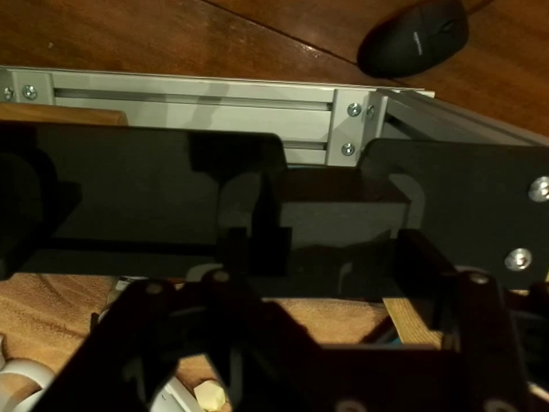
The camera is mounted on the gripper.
[INFO] camera depth of the surface at 277,159: 0.205 m
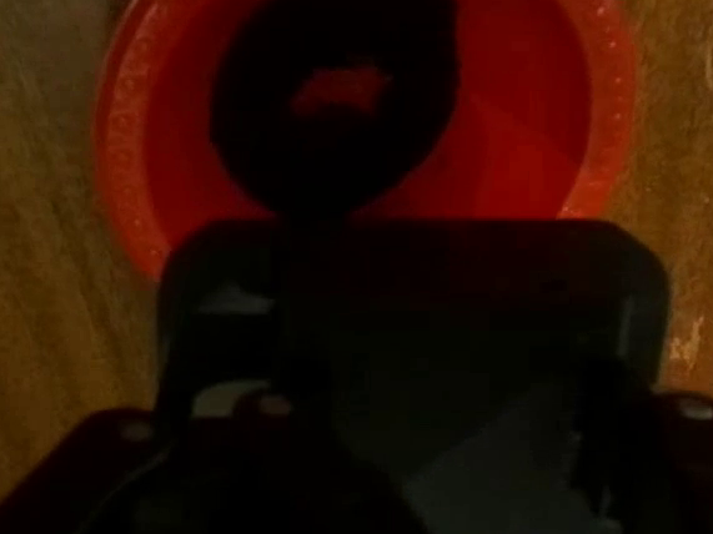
[INFO] camera depth of the black block near 450,359: 0.149 m
